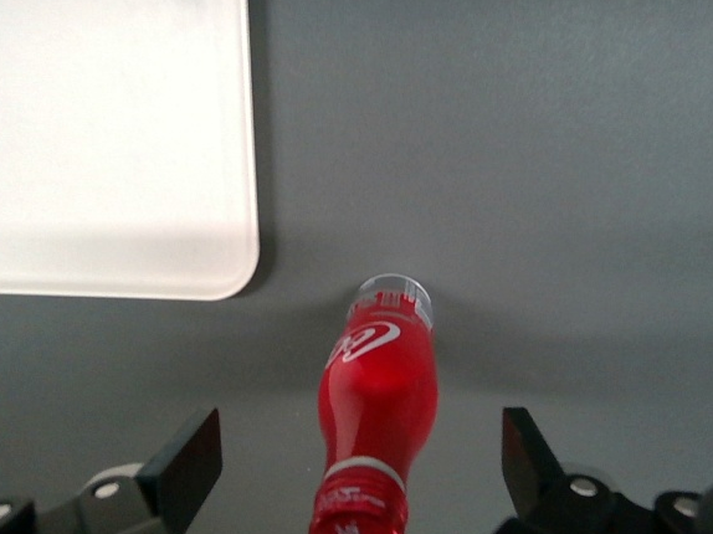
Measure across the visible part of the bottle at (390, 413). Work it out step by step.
Actual size ≈ 4.5 cm
Opposite edges: (320, 409), (434, 417)
Apparent size = √((434 - 320)² + (417 - 409)²) = 114 px
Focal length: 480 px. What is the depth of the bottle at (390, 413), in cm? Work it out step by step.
Distance = focal length × actual size / apparent size = 480 × 4.5 / 114 = 18.9 cm
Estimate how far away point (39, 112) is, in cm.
29.2
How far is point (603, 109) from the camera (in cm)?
27.8
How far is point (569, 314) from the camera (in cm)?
30.7
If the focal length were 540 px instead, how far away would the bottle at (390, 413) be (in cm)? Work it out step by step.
Distance = focal length × actual size / apparent size = 540 × 4.5 / 114 = 21.3 cm
